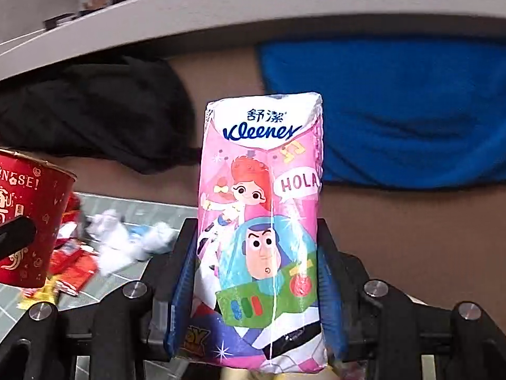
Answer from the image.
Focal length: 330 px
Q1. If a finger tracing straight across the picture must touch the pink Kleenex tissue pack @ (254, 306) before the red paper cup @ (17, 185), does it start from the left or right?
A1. right

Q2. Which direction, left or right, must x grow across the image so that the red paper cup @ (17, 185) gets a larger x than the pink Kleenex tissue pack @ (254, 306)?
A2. left

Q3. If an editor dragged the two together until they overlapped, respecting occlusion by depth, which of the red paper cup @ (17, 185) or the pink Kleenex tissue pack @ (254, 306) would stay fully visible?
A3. the pink Kleenex tissue pack

